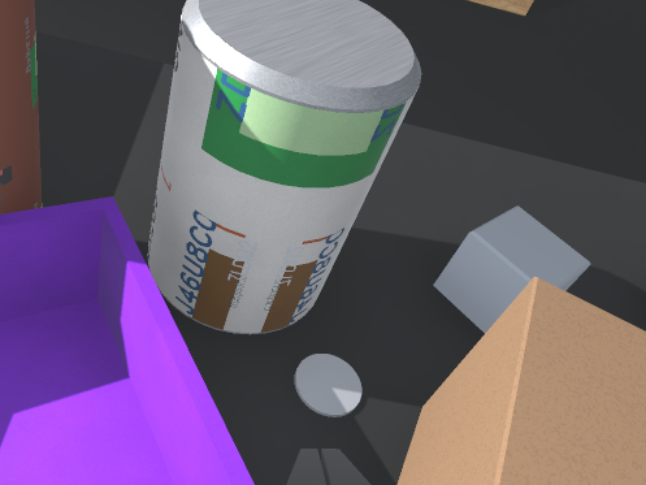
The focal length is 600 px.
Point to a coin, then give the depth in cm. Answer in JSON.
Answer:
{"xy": [328, 385], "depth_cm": 22.2}

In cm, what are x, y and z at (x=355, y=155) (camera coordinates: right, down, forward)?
(0.9, -2.5, 17.3)

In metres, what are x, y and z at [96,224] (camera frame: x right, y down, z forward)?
(-0.073, -0.006, 0.187)

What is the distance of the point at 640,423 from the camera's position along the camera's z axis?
15.1 centimetres

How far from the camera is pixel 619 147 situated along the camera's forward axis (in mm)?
1908

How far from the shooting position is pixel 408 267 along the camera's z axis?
0.28m

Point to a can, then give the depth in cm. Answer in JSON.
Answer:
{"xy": [271, 144], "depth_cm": 16.3}

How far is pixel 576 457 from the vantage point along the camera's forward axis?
5.41 inches

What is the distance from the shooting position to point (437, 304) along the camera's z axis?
273 millimetres

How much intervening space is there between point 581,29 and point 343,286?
2709 mm

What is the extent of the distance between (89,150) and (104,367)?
4.79 inches

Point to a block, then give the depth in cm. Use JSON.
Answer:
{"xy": [506, 265], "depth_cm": 24.9}

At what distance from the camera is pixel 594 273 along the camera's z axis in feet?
1.07

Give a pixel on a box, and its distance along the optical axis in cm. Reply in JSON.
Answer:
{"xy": [593, 449], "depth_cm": 14.1}

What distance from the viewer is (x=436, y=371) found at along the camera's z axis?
24.6 cm

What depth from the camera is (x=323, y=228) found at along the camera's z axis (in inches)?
7.57

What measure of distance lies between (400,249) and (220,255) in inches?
4.76
